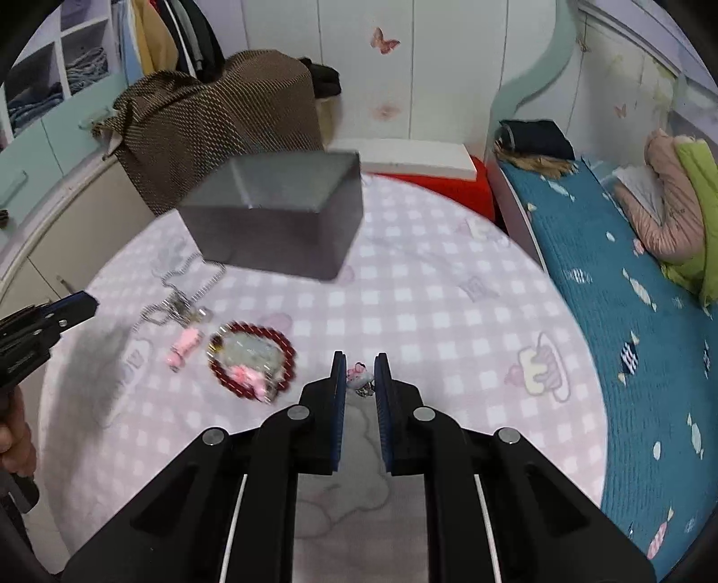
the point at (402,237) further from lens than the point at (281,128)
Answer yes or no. No
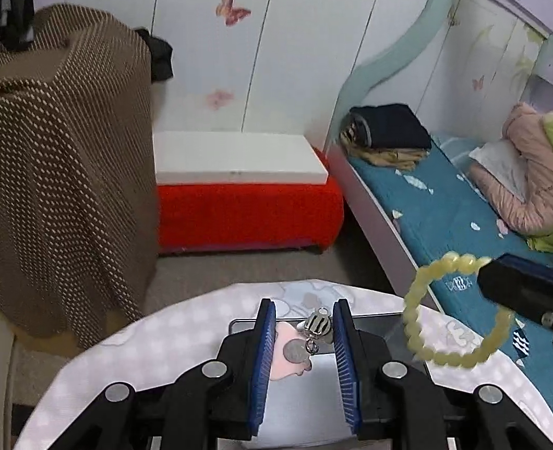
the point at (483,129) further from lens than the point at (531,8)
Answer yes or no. Yes
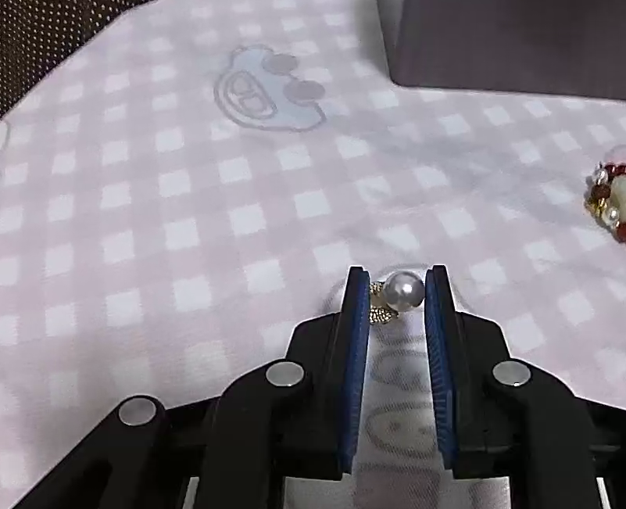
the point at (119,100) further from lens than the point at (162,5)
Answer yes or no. No
